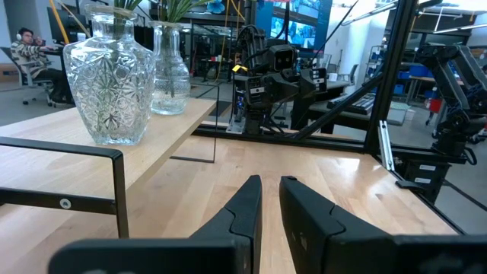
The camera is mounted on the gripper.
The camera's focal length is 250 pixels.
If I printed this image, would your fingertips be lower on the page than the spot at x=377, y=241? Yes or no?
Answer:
no
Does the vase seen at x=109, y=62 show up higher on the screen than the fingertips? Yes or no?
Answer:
yes
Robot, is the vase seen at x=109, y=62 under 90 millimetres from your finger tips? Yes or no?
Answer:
no
